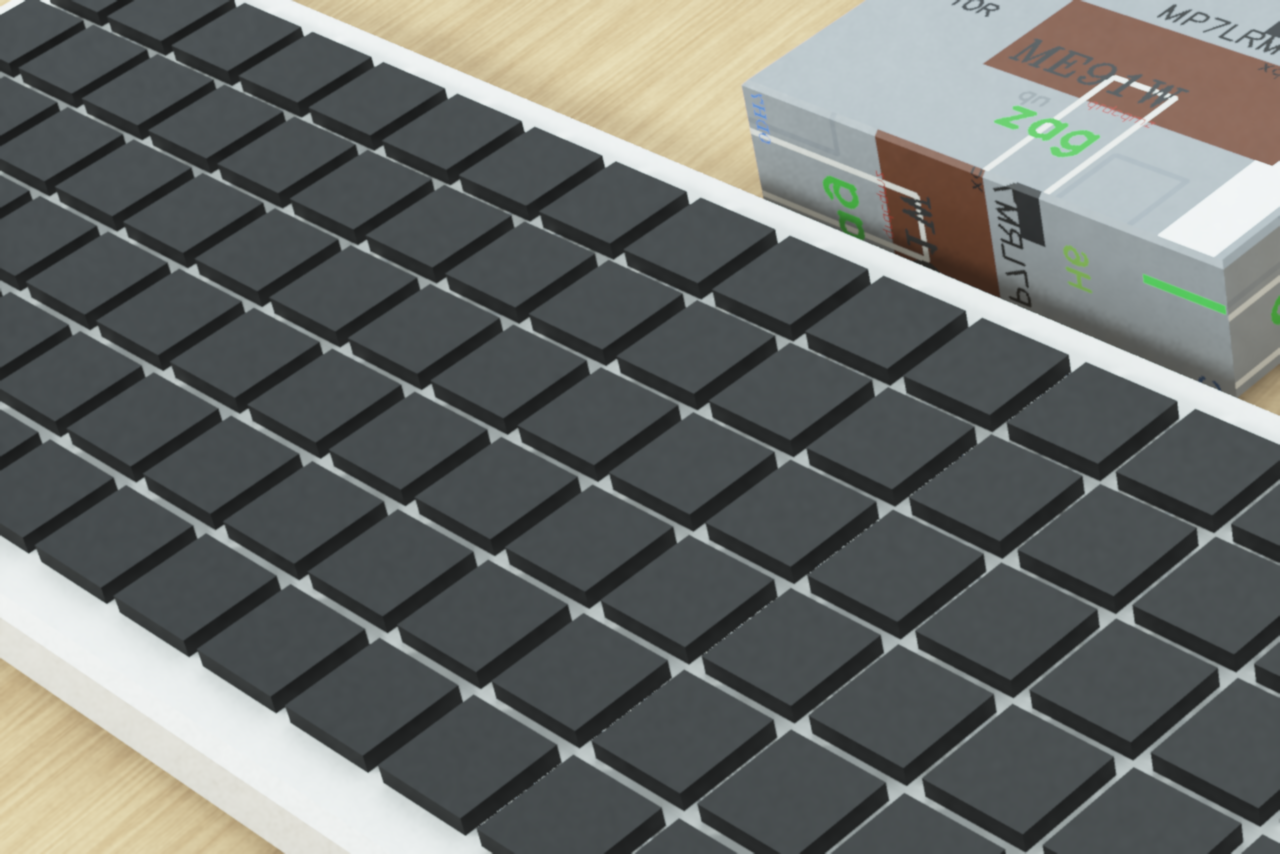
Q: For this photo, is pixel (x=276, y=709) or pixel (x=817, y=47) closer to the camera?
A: Pixel (x=276, y=709).
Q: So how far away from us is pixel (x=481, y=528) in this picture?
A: About 46.6 centimetres.
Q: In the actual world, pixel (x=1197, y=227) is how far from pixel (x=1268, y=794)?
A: About 10.7 centimetres.
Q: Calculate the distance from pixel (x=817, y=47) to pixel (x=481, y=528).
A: About 11.2 centimetres.
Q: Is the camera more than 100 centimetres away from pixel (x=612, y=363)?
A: No.
